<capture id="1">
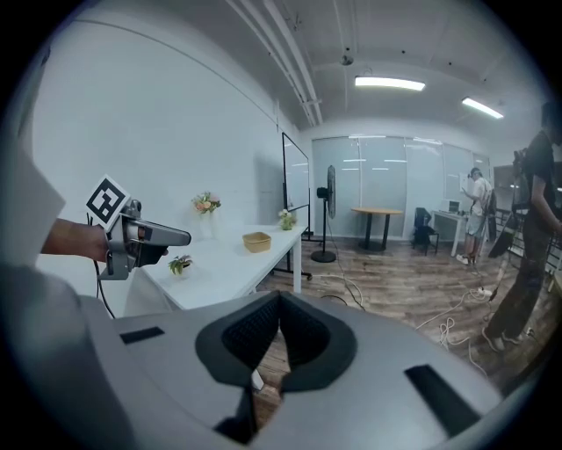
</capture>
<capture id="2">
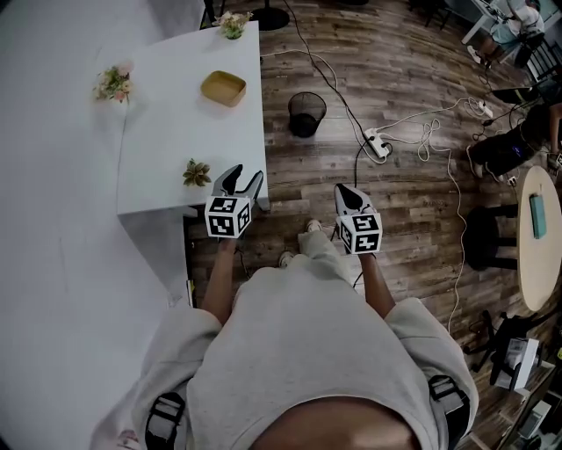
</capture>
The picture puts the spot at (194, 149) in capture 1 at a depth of 0.72 m.
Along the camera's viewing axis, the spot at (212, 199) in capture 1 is 0.74 m out.
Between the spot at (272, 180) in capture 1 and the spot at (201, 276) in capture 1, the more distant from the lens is the spot at (272, 180) in capture 1.
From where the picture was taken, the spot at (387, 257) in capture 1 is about 1.86 m away.
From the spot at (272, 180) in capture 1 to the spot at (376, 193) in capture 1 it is 2.40 m.
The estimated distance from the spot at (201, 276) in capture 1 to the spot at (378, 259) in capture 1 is 2.36 m.
